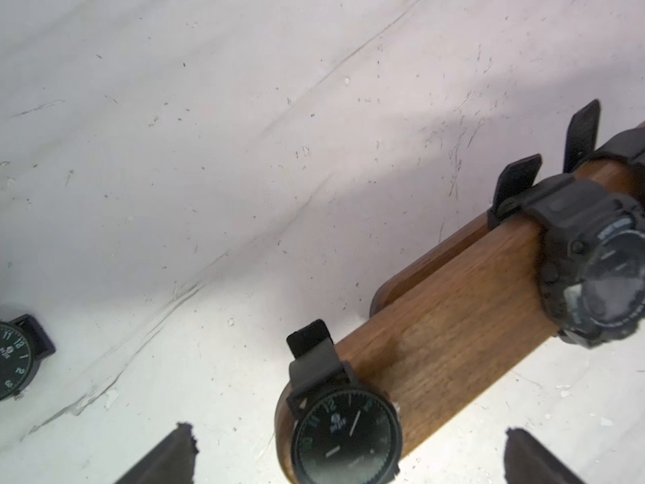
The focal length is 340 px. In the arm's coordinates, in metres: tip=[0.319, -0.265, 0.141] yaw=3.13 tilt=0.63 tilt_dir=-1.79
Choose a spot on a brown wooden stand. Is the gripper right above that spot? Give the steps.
Brown wooden stand: at (457, 322)
Going straight down, the gripper lands at: (342, 419)
Error right in the picture ≈ 0.048 m
Error up in the picture ≈ 0.032 m
Picture right, in the arm's axes = (cos(yaw), sin(yaw)) = (cos(3.13), sin(3.13)) = (-1.000, 0.012)
Picture up, in the arm's axes = (-sin(yaw), cos(yaw)) = (-0.012, -1.000)
Move = error right × picture right + error up × picture up = 0.048 × (-1.000, 0.012) + 0.032 × (-0.012, -1.000) = (-0.048, -0.031) m
Goal = tip + move = (0.319, -0.265) + (-0.048, -0.031) = (0.271, -0.296) m
Length of the move = √((-0.048)² + (-0.031)²) = 0.057 m
Lined up (within 0.02 m)? 0.057 ≥ 0.02, so no
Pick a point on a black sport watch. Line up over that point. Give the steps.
Black sport watch: at (601, 267)
Going straight down, the gripper lands at: (342, 419)
Error right in the picture ≈ 0.098 m
Error up in the picture ≈ 0.050 m
Picture right, in the arm's axes = (cos(yaw), sin(yaw)) = (cos(3.13), sin(3.13)) = (-1.000, 0.012)
Picture up, in the arm's axes = (-sin(yaw), cos(yaw)) = (-0.012, -1.000)
Move = error right × picture right + error up × picture up = 0.098 × (-1.000, 0.012) + 0.050 × (-0.012, -1.000) = (-0.099, -0.049) m
Goal = tip + move = (0.319, -0.265) + (-0.099, -0.049) = (0.220, -0.314) m
Length of the move = √((-0.099)² + (-0.049)²) = 0.110 m
Lined up to begin with (within 0.02 m)? 0.110 ≥ 0.02, so no
